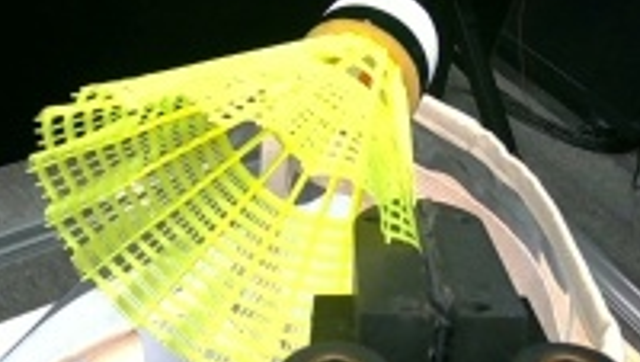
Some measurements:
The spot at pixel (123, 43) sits 121 cm from the camera.
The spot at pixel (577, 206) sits 145 cm from the camera.
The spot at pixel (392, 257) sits 10 cm from the camera.
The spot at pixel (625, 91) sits 152 cm from the camera.
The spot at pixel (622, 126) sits 156 cm from the camera.
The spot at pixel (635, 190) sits 149 cm from the camera.
